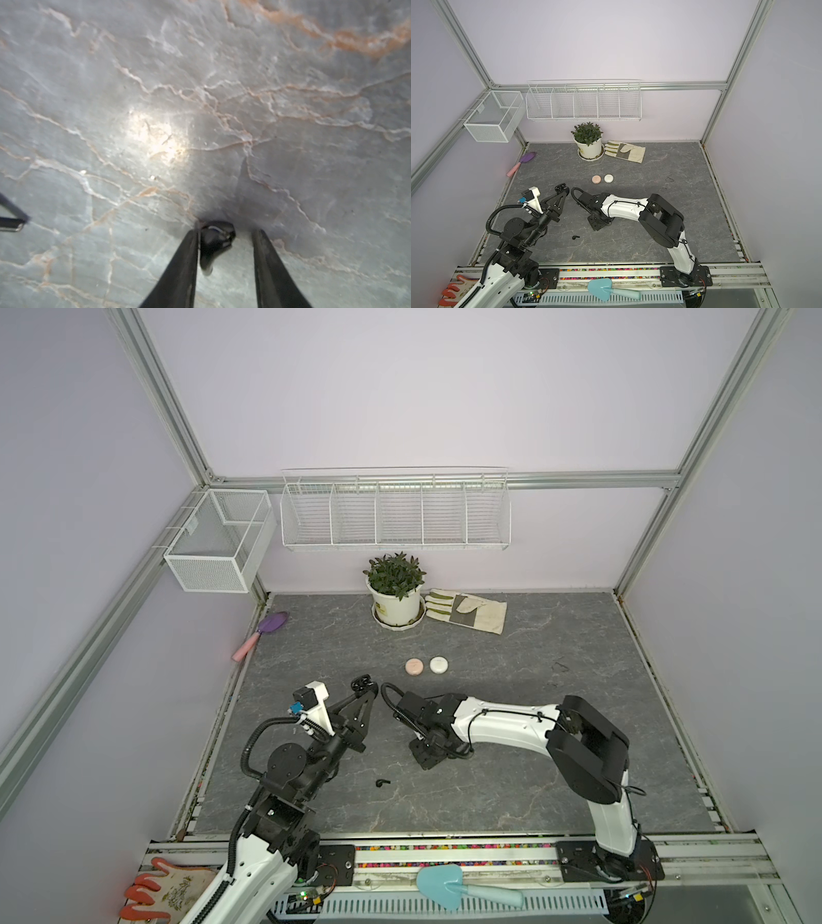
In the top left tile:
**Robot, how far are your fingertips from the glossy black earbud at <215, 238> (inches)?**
Around 0.2 inches to the glossy black earbud at <215, 238>.

